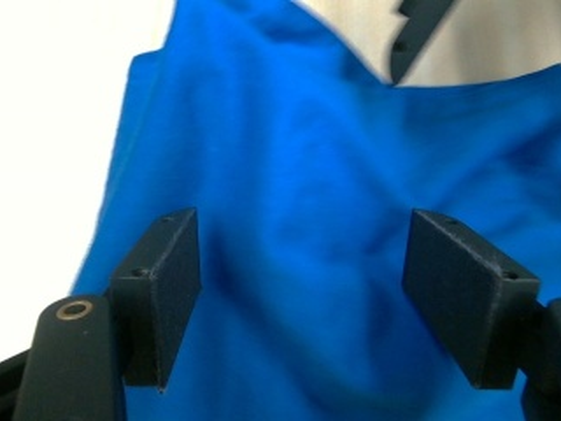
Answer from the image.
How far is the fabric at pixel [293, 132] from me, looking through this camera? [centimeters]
11.1
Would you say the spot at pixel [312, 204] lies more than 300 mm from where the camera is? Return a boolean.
false
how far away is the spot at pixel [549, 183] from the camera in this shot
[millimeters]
134
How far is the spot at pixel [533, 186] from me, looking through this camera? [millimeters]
133
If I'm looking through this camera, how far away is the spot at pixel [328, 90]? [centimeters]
12.2
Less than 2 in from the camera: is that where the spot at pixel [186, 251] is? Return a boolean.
false
